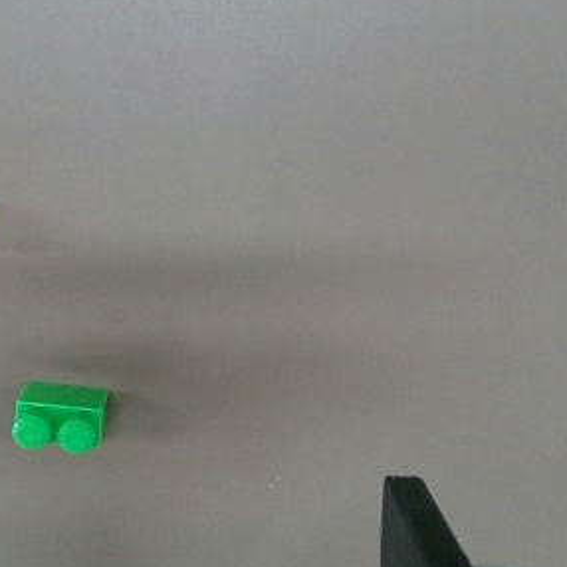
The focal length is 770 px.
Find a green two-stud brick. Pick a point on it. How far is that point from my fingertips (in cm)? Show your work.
Where the fingertips would meet: at (160, 493), depth ≈ 16.4 cm
Green two-stud brick: at (58, 413), depth ≈ 54.7 cm
Forward = object depth - fingertip depth = 54.7 - 16.4 = 38.3 cm
Right of the fingertips ≈ -9.7 cm
Down from the fingertips ≈ 8.8 cm
Total distance = √(forward² + right² + down²) = √(38.3² + (-9.7)² + 8.8²) = 40.5 cm
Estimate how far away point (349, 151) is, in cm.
56.4
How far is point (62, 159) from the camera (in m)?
0.561
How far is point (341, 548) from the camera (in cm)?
61.5
